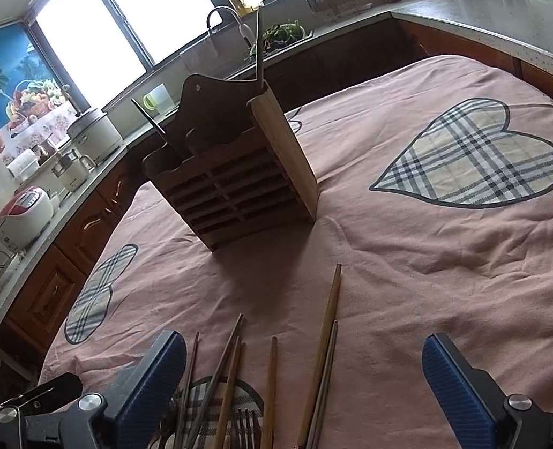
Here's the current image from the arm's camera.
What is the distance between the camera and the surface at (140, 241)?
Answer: 55cm.
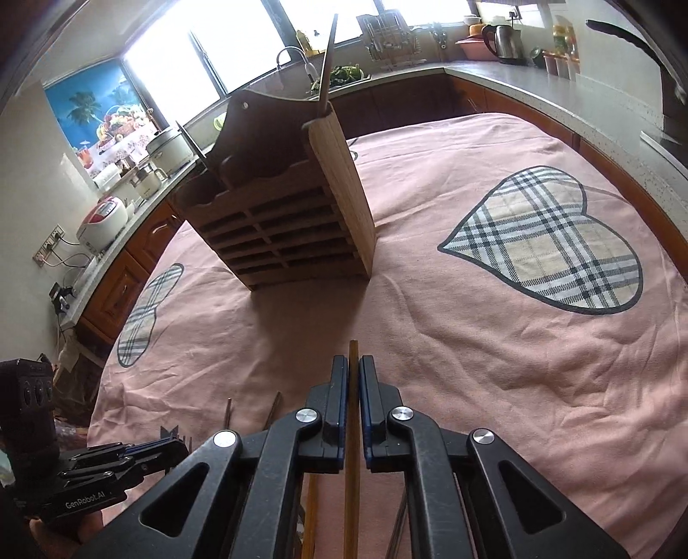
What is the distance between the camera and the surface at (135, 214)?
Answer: 105cm.
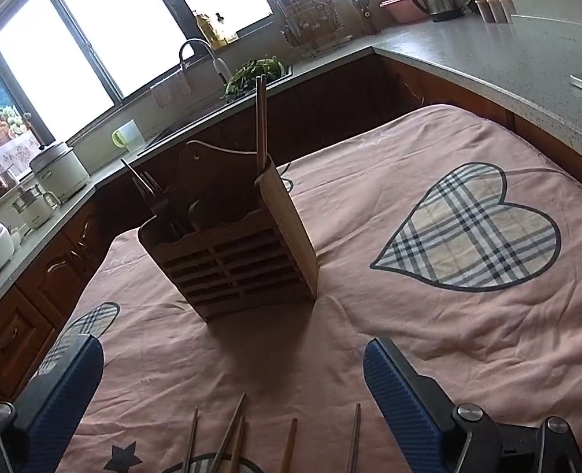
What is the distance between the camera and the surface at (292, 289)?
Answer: 37cm.
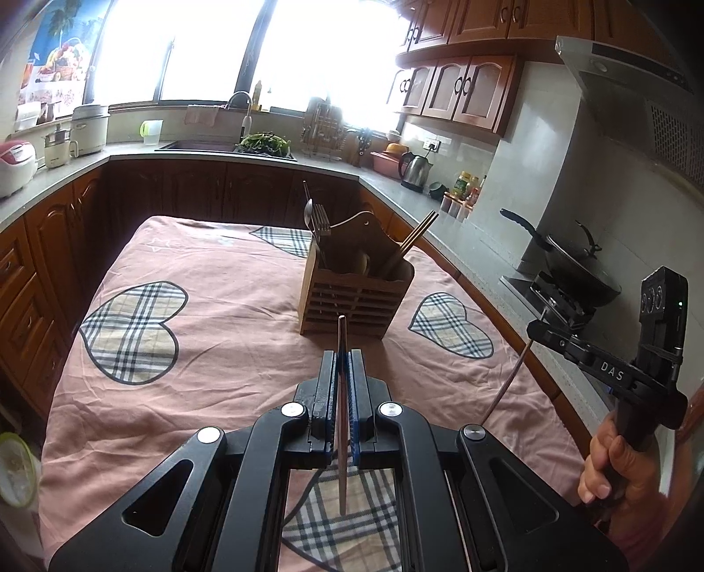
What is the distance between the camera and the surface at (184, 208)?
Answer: 127cm.
